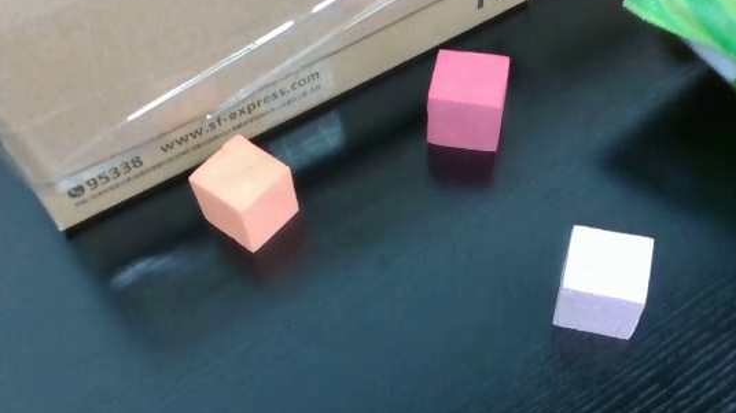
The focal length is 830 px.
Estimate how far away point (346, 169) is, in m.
0.457
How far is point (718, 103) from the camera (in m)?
0.464
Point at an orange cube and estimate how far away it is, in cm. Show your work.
Location: (242, 187)
Endpoints: (212, 157), (281, 227)
Size in pixels = √((281 − 212)² + (227 − 157)²) = 98 px
Actual size ≈ 5.0 cm
Depth = focal length × actual size / size in pixels = 830 × 5.0 / 98 = 42.3 cm
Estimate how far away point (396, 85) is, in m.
0.487
